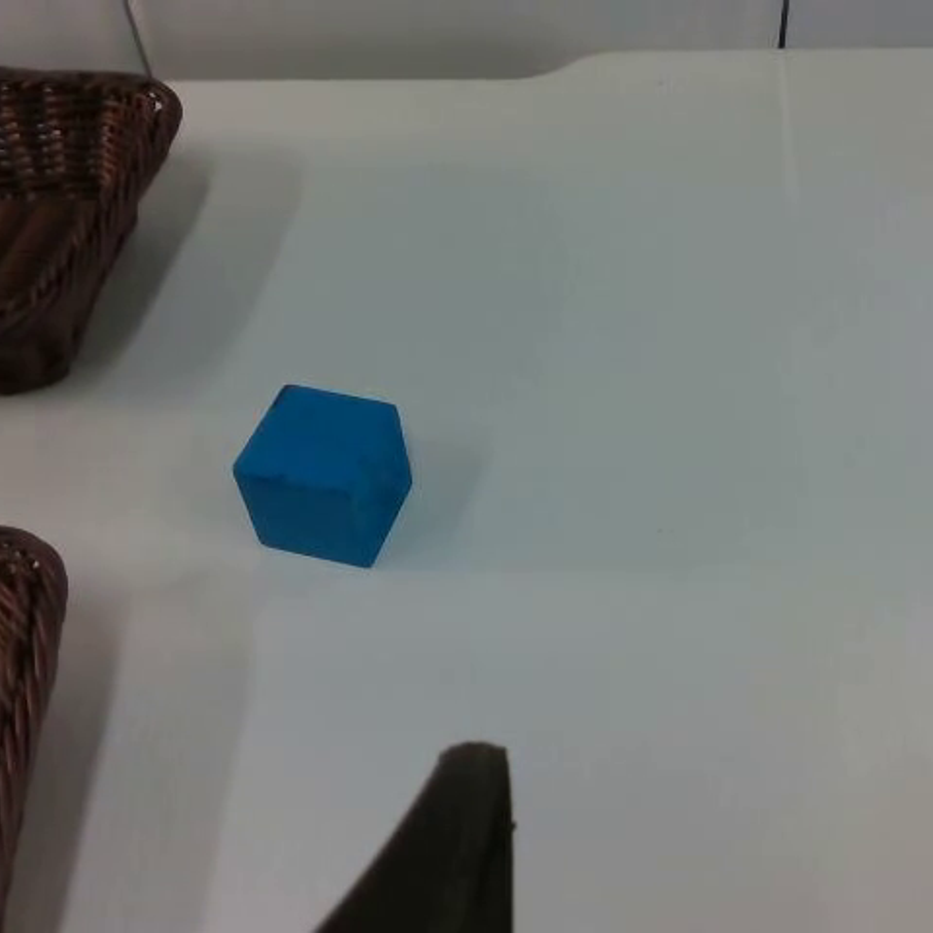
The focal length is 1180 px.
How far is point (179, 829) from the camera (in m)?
0.411
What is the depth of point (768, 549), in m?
0.477
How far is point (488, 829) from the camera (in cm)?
9.6
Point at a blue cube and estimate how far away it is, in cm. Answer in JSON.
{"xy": [325, 475], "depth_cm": 44.9}
